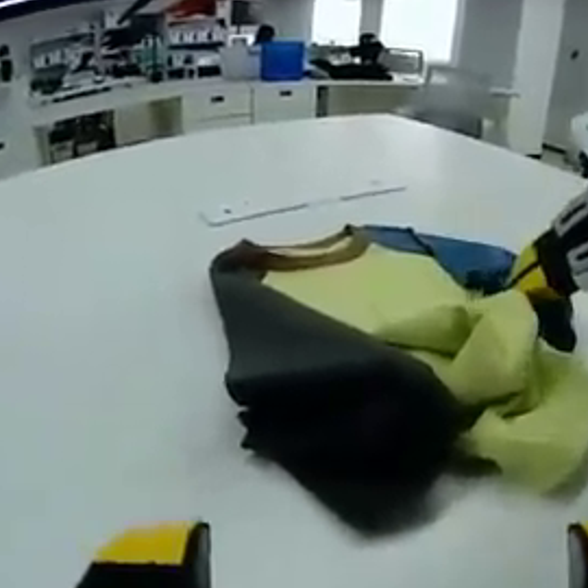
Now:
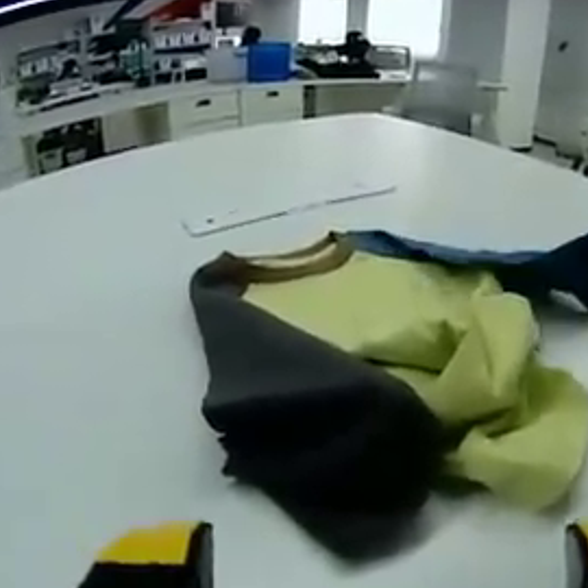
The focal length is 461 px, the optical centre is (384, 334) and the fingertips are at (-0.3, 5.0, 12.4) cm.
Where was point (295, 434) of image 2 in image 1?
[316, 409]
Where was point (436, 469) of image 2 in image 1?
[451, 447]
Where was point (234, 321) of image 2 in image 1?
[254, 304]
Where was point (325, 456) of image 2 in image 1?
[343, 431]
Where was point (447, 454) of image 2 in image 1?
[462, 432]
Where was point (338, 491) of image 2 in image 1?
[356, 464]
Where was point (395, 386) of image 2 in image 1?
[413, 366]
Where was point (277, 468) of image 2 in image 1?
[296, 443]
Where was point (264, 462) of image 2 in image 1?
[283, 437]
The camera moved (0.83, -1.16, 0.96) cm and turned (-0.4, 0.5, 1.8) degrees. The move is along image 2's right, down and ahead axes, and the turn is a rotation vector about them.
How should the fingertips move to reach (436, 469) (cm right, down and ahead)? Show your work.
Match in image 1: (451, 447)
Lens distortion: small
Corrected for the turn = (451, 447) rotated by (0.4, -0.5, -1.8) degrees = (450, 441)
Disparity in y = 441 - 469 = -28 px
Pixels from centre = 441 - 334 = 107 px
Depth = (focal length * move down - pixels from centre * move ahead) / disparity = (461 * (-1.16) - 107 * 0.96) / (-28) = (-534.76 - 102.72) / (-28) = -637.48 / (-28) = 22.8 cm
Right of the camera ≈ 2.7 cm
Down from the camera ≈ 6.9 cm
From the fingertips = (right, down, depth) - fingertips = (2.7, 6.9, 22.8) - (-0.3, 5.0, 12.4) = (3.0, 1.9, 10.4) cm
Between the fingers? no
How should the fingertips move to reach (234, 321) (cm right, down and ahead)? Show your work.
Match in image 1: (254, 304)
Lens distortion: small
Corrected for the turn = (254, 304) rotated by (0.4, -0.5, -1.8) degrees = (249, 305)
Disparity in y = 305 - 321 = -16 px
Pixels from centre = 305 - 334 = -29 px
Depth = (focal length * move down - pixels from centre * move ahead) / disparity = (461 * (-1.16) - (-29) * 0.96) / (-16) = (-534.76 - (-27.84)) / (-16) = -506.92 / (-16) = 31.7 cm
Right of the camera ≈ -10.8 cm
Down from the camera ≈ -1.0 cm
From the fingertips = (right, down, depth) - fingertips = (-10.8, -1.0, 31.7) - (-0.3, 5.0, 12.4) = (-10.5, -6.0, 19.3) cm
Between the fingers? no
